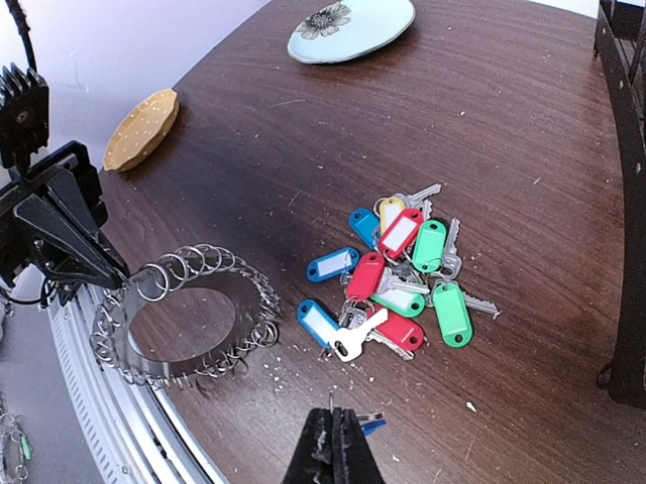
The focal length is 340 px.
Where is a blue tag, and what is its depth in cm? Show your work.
Pixel: (364, 222)
Edge pixels: (359, 235), (378, 218)
Span in pixels = √((378 − 359)² + (235 − 218)²) = 25 px
True span ≈ 2.2 cm
Distance = focal length × true span / span in pixels = 340 × 2.2 / 25 = 29.9 cm
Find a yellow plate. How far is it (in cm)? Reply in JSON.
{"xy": [139, 133], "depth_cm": 55.9}
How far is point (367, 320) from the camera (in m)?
0.250
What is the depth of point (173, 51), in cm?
64.4
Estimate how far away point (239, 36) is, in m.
0.617
